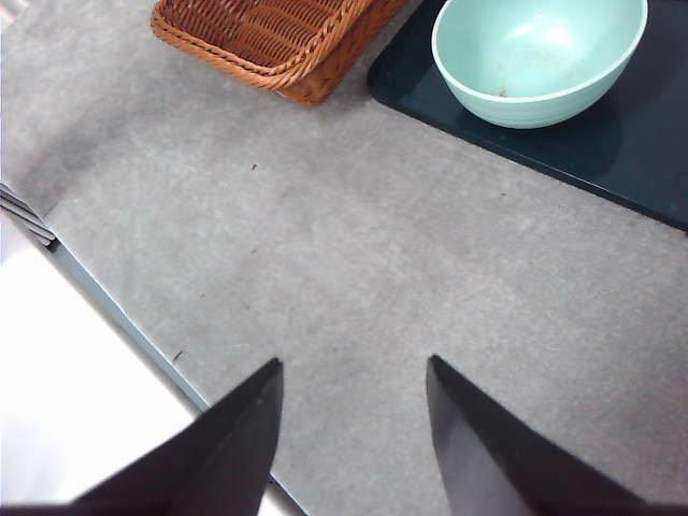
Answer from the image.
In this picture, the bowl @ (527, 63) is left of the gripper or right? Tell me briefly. Measured against the claw, the bowl @ (527, 63) lies right.
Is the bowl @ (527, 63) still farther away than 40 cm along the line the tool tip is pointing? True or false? False
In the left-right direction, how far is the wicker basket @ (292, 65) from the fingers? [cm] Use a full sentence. Lining my fingers up with the wicker basket @ (292, 65) takes a sideways move of 4.2 cm left.
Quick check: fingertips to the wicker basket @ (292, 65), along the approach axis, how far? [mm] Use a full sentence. Looking down the gripper's axis, the fingertips are behind the wicker basket @ (292, 65) by 259 mm.
